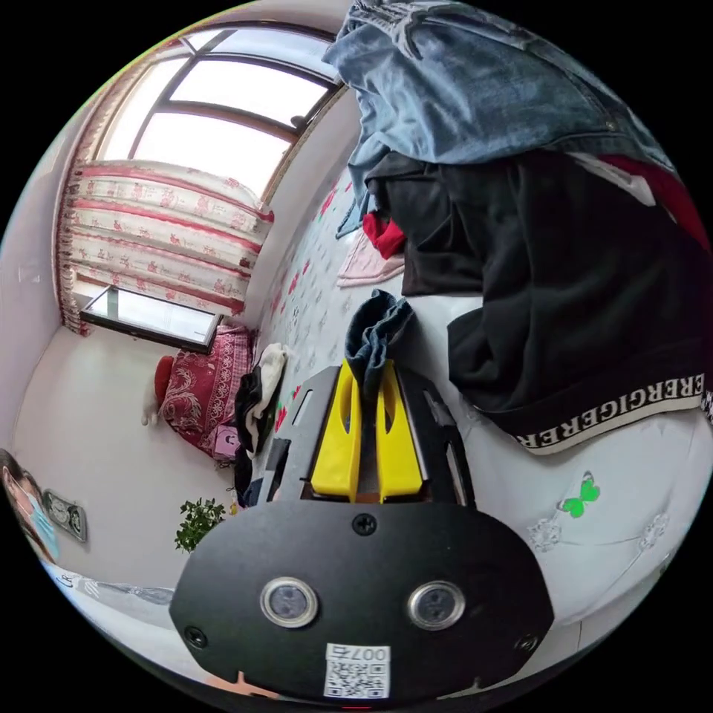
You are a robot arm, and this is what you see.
(1) Would you say the point at [437, 324] is behind the point at [492, 457], depth-wise, from the camera's view? Answer yes or no.
Solution: yes
(2) Would you say the point at [267, 299] is behind the point at [489, 273], depth-wise, from the camera's view? Answer yes or no.
Solution: yes
(3) Would you say the point at [252, 343] is behind the point at [497, 361], depth-wise, from the camera's view? Answer yes or no.
Solution: yes
(4) Let me know the depth of the point at [260, 297]. Use a full sentence.
Solution: The depth of the point at [260, 297] is 1.605 m.
